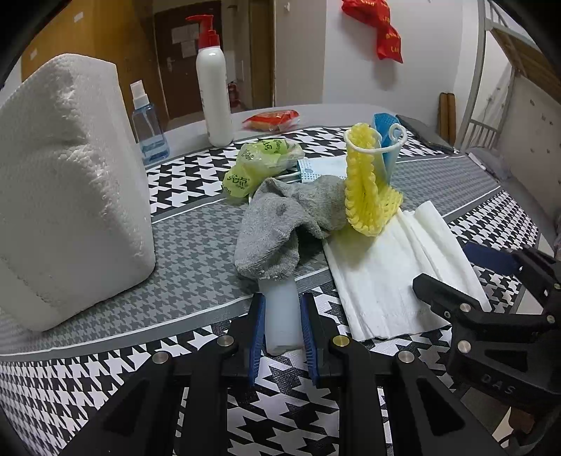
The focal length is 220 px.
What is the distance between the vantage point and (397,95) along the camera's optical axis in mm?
1188

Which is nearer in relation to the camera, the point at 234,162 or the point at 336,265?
the point at 336,265

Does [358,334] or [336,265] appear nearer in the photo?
[358,334]

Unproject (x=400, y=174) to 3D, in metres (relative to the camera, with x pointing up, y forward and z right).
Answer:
(0.087, 0.230, 0.148)

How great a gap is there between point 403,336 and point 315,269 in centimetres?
7.6

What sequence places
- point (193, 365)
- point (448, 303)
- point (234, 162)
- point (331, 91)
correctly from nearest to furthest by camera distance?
point (193, 365)
point (448, 303)
point (234, 162)
point (331, 91)

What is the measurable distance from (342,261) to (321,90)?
133.6cm

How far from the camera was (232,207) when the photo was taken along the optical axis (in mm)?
188

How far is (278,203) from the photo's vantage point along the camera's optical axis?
0.134 metres

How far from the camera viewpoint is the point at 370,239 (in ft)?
0.519

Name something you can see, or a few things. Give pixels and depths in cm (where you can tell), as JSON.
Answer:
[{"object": "green plastic packet", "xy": [259, 164], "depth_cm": 17.4}, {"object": "white foam strip", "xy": [280, 321], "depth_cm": 11.6}, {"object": "grey sock", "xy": [280, 224], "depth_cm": 11.3}, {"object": "foam box", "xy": [66, 182]}]

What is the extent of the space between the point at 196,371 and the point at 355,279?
0.371ft

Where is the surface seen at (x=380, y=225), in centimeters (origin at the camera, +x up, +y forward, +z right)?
(1.2, 12.6, 6.2)

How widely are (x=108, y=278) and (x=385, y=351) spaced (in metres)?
0.186

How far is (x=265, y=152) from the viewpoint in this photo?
177 mm

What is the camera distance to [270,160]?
17.9 centimetres

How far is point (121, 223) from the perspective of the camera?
100 mm

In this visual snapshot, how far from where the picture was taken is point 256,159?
172 mm
